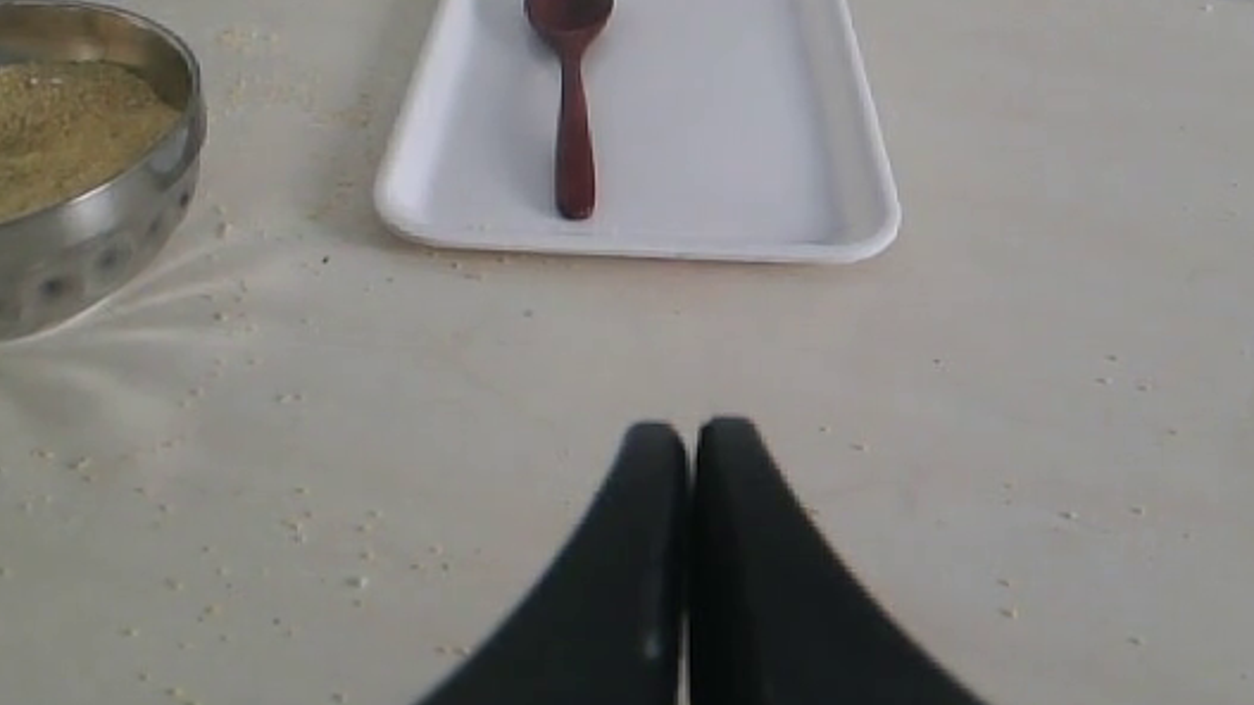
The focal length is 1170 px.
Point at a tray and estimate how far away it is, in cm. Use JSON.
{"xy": [738, 146], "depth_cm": 48.4}
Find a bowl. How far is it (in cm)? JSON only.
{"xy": [24, 275], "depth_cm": 32.3}
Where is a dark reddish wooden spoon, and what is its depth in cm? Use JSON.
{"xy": [569, 3], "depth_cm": 55.0}
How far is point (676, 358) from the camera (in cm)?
38.3
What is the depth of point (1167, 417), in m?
0.377
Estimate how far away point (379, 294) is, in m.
0.398
